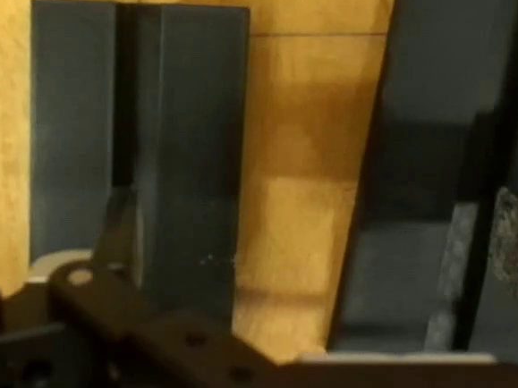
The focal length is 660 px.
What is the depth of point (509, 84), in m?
0.189
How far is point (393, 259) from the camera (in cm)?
19.7
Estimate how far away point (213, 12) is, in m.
0.187
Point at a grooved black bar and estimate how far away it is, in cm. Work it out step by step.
Location: (426, 166)
Edges: (376, 97), (491, 119)
Size in the image = sqrt((491 - 376)**2 + (119 - 97)**2) = 117 px
Real size ~ 3.4 cm
Depth = focal length * real size / size in the image = 660 * 3.4 / 117 = 19.2 cm
